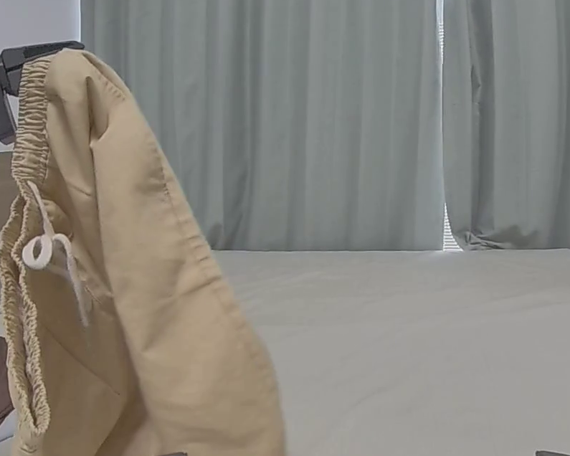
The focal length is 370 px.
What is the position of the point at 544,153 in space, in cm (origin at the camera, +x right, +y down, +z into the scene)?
(95.5, -30.9, 117.8)

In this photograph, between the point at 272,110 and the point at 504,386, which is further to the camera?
the point at 272,110

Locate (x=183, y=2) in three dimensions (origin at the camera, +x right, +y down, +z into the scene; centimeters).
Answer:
(-43.8, -91.7, 142.6)

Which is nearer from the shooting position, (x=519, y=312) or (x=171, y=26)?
(x=519, y=312)

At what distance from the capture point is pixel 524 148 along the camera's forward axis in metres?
1.190

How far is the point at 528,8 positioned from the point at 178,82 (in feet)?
4.470

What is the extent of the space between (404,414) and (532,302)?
0.561 m

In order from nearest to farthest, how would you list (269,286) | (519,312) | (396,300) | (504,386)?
(504,386)
(519,312)
(396,300)
(269,286)

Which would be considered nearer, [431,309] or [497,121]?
[431,309]

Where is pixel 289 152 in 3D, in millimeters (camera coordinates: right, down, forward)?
(13, -296, 1467)

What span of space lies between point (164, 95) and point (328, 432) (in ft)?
4.830

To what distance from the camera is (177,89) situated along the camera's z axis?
1.500m

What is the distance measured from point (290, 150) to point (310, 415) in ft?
3.669

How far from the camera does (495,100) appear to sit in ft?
3.847

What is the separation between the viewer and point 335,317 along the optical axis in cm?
84.3

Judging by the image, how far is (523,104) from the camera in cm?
115.3

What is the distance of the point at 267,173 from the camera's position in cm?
150.1

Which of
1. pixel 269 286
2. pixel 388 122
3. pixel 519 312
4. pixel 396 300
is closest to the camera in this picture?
pixel 519 312

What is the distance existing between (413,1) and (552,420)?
1393mm

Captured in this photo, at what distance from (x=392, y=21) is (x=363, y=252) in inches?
34.74

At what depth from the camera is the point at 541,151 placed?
3.866ft

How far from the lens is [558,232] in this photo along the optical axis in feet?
4.105

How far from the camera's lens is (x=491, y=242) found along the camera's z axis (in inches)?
51.17
